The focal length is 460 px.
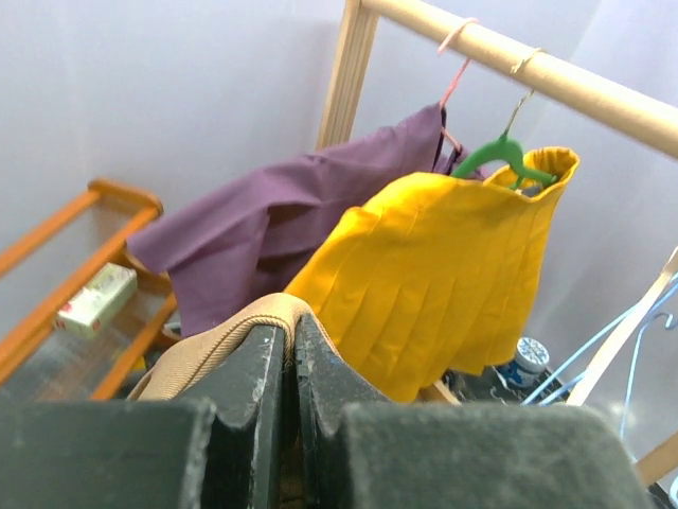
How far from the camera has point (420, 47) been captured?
0.73 m

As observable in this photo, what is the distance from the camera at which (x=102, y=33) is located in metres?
0.51

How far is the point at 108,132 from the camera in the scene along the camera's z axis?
57.5 cm

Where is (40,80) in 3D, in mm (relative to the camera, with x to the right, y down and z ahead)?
(-348, -204, 502)

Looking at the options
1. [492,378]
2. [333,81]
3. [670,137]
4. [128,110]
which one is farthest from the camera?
[492,378]

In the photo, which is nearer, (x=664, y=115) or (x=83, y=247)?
(x=664, y=115)

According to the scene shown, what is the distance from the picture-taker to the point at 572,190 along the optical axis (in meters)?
0.89

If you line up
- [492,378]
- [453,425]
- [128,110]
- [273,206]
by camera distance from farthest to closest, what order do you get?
[492,378]
[128,110]
[273,206]
[453,425]

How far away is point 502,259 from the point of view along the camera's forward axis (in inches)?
24.77

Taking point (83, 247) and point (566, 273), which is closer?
point (83, 247)

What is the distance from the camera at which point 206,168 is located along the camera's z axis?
0.67 metres

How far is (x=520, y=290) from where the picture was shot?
71.2 centimetres

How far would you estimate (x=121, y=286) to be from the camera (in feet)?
1.97

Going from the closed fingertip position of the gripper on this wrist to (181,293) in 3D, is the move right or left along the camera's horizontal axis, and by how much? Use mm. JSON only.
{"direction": "left", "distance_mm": 174}

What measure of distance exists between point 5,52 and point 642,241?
3.084 ft

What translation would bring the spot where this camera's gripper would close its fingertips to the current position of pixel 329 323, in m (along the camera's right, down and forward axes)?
(0.007, 0.048, 0.294)

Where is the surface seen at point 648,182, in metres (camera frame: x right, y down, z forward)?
(0.491, -0.114, 0.770)

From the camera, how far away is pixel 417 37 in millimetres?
715

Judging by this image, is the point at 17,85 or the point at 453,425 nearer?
the point at 453,425

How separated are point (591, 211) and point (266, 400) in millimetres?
915

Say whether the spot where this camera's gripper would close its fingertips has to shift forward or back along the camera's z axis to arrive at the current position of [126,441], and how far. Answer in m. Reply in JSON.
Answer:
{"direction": "back", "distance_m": 0.118}

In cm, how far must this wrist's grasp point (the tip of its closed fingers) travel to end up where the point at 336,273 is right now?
26.7

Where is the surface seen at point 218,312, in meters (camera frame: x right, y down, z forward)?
(-0.140, 0.067, 0.522)

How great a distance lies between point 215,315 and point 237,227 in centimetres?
12.1

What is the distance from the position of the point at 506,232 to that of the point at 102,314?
52.4cm

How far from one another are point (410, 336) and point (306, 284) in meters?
0.20

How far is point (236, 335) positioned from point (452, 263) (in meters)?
0.44
